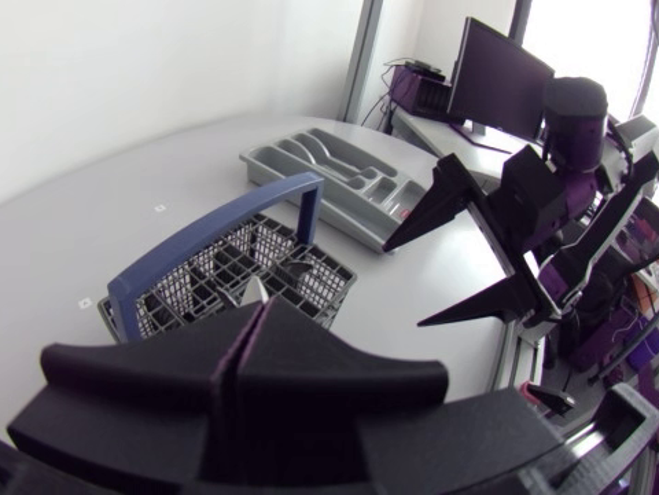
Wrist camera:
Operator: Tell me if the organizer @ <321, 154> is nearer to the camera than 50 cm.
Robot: no
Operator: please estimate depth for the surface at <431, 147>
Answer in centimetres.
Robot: 113.0
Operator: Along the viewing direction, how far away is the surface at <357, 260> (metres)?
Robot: 0.525
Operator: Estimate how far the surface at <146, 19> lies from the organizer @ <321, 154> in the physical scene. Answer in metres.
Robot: 0.541
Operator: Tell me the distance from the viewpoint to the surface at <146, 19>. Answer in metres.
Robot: 0.463
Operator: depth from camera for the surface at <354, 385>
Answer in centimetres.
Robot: 3.9
